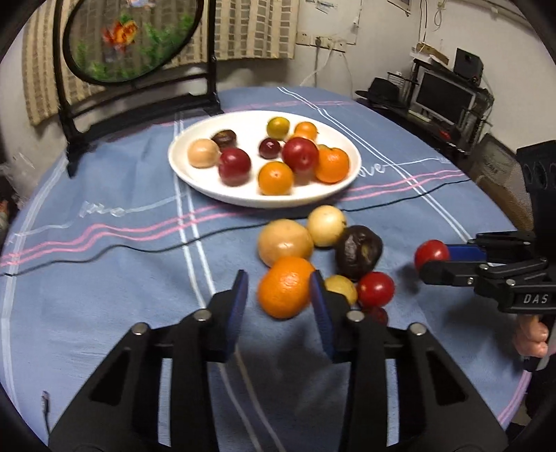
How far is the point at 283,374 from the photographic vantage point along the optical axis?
0.114 m

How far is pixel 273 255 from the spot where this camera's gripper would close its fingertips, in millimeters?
33

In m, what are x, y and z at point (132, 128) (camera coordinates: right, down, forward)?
(-0.337, -0.215, 0.379)

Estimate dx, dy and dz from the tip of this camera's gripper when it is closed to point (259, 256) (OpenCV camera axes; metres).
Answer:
(-0.015, -0.004, 0.052)

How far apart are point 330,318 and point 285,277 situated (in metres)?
0.054

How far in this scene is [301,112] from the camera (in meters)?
0.423

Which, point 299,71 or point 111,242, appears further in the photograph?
point 299,71

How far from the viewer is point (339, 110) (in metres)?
0.456

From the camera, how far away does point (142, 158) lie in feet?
0.911

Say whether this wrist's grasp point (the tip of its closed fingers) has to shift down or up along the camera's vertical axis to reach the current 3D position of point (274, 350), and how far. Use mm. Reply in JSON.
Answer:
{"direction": "down", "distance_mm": 54}

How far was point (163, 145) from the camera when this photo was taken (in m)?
0.314

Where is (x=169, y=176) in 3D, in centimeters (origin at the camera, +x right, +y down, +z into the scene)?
(-14.3, -5.8, 25.1)

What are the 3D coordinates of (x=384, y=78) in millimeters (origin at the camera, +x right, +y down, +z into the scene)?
(759, -1012, 1129)

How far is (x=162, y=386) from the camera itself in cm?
9.6

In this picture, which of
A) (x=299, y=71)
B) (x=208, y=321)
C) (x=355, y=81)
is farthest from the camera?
(x=355, y=81)

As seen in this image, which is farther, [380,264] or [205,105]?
[205,105]

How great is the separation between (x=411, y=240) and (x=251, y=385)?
0.209 m

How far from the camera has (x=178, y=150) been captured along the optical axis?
0.822 ft

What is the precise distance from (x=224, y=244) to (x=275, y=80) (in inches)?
44.00

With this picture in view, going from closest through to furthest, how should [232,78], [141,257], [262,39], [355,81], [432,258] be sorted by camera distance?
1. [432,258]
2. [141,257]
3. [262,39]
4. [232,78]
5. [355,81]

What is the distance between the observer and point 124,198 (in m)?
0.220

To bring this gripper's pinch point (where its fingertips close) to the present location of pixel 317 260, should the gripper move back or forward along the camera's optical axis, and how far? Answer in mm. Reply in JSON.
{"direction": "forward", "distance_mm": 53}

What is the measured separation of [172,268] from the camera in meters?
0.164

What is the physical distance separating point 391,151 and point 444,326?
12.21 inches

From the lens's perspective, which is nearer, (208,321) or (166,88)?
(208,321)

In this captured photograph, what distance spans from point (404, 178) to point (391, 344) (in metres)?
0.289

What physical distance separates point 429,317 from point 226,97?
2.033 ft
